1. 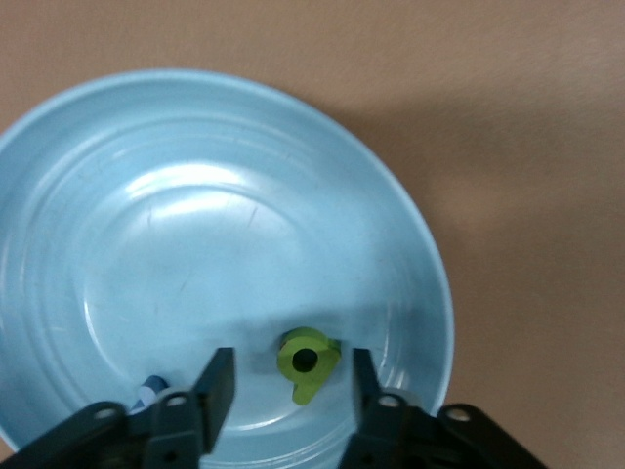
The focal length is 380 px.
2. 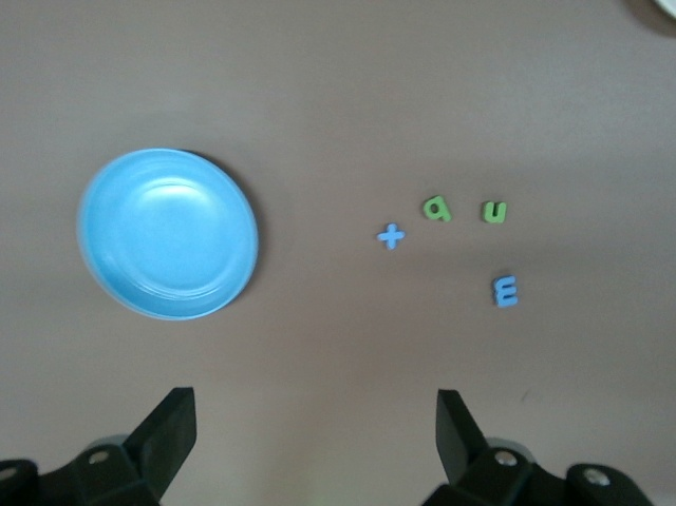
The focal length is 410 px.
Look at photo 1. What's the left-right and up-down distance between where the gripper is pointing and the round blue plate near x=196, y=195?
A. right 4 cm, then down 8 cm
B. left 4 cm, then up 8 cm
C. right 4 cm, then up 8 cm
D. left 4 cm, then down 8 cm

B.

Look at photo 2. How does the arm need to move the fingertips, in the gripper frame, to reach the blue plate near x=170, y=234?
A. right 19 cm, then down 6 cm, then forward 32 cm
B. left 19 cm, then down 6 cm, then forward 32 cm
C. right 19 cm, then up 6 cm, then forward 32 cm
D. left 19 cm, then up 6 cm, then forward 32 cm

D.

